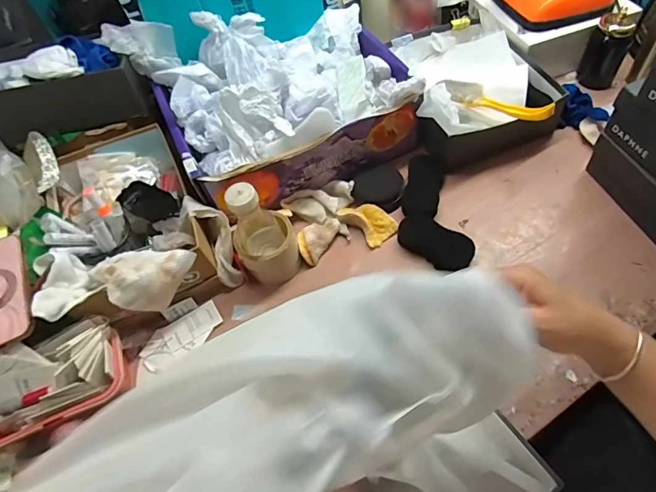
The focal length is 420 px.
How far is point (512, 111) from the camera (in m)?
0.724
